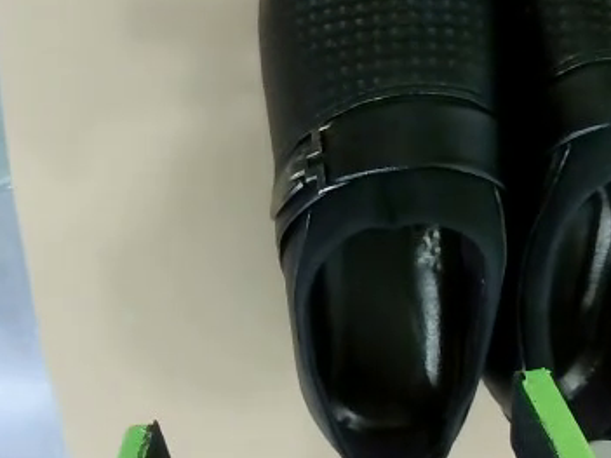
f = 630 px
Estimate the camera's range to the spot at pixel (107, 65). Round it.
About 26cm.
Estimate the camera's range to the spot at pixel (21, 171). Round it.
About 27cm.
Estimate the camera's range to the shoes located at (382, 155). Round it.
About 18cm.
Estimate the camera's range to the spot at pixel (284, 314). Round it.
About 30cm.
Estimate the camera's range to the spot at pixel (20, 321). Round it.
About 129cm.
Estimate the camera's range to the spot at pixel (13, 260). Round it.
About 124cm.
